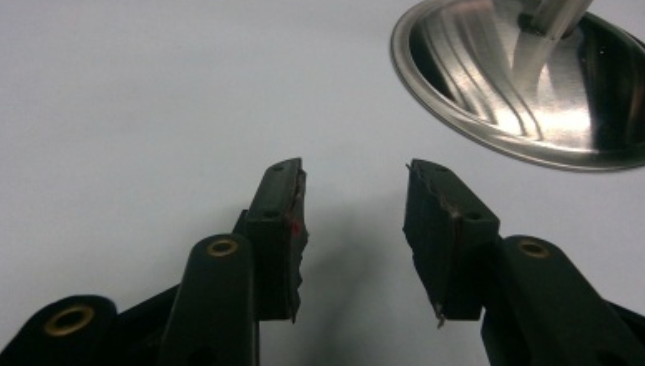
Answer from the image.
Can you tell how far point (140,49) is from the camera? 19 cm
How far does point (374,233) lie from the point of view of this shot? 13 cm
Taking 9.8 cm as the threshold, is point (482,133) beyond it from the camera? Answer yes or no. yes
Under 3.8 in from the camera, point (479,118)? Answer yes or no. no
